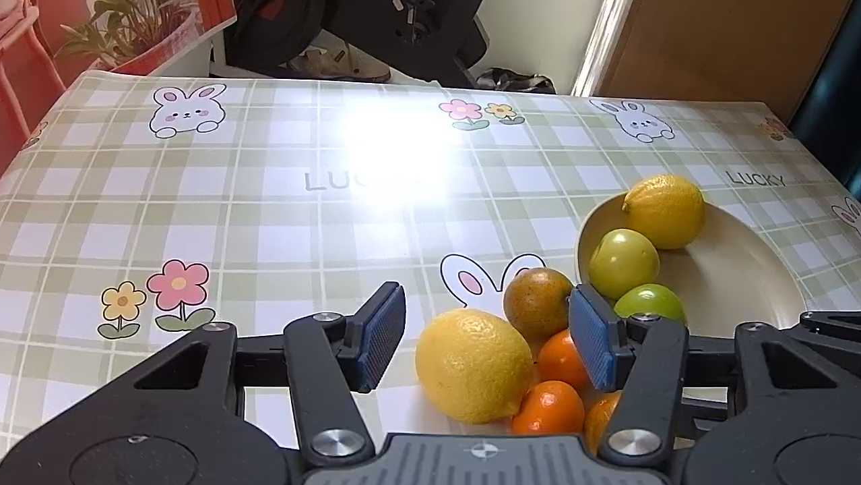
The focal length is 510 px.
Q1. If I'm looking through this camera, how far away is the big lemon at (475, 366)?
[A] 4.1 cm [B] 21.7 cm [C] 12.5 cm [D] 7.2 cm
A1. B

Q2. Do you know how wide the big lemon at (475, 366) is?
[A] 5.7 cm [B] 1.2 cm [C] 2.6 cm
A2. A

